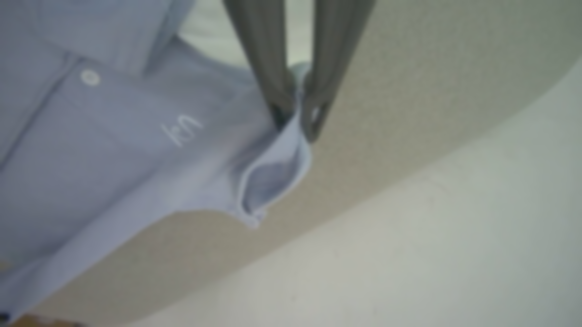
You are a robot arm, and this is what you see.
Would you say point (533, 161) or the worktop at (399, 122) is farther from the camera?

Of point (533, 161) and the worktop at (399, 122), the one with the larger depth is point (533, 161).

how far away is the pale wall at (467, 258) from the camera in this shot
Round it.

Measured from the camera, the pale wall at (467, 258) is 14 in away.

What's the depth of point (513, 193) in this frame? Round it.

Relative to the camera, point (513, 193) sits at a depth of 15 in.

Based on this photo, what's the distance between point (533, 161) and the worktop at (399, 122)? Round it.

Point (533, 161) and the worktop at (399, 122) sit about 13 in from each other.

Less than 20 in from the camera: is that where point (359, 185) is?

yes

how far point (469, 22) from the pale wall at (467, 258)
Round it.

A string stretched from point (469, 22) to the pale wall at (467, 258) would measure 13 in.

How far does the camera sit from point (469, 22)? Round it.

Point (469, 22) appears at a camera distance of 9 in.

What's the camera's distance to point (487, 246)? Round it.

The estimated depth of point (487, 246) from the camera is 14 in.

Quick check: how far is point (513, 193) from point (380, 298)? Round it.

Straight-line distance, point (513, 193) to point (380, 298): 12 in.

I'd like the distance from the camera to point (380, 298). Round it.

Looking through the camera, point (380, 298) is about 15 in away.

